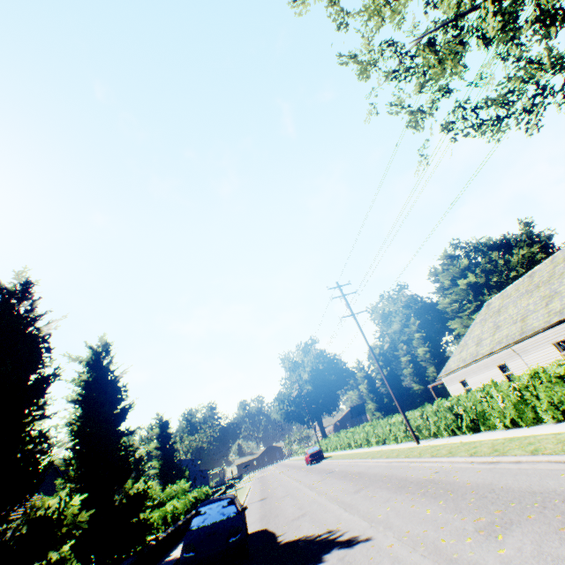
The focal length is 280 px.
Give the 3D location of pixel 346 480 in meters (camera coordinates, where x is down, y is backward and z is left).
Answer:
(10.44, -14.88, -3.37)

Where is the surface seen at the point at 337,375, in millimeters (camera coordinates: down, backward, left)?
(24417, -74062, -14465)

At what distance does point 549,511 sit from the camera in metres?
4.82

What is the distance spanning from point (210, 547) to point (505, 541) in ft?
24.6

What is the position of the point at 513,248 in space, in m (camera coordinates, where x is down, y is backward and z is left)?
(-8.21, -68.25, -55.77)

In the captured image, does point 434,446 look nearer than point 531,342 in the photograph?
Yes

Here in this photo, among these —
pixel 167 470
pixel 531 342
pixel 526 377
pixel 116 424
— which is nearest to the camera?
pixel 526 377

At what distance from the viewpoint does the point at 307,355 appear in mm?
66875

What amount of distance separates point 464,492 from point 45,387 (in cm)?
1255

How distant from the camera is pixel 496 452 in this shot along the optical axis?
9.02 meters

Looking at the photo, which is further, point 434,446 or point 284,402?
point 284,402

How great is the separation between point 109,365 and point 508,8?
2371 centimetres

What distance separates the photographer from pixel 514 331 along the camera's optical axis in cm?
2066

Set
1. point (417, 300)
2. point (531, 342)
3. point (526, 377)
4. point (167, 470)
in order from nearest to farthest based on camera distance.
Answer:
point (526, 377) → point (531, 342) → point (167, 470) → point (417, 300)

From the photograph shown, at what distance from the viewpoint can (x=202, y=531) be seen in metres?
8.76

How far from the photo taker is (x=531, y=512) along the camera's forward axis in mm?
5016

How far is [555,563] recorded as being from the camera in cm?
361

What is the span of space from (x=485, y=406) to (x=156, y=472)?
55.4 metres

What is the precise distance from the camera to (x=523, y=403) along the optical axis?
10.7m

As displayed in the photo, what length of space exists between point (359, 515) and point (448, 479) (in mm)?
2896

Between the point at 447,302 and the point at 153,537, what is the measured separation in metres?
56.5

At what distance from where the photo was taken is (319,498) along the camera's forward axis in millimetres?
13125

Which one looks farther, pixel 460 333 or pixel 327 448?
pixel 460 333
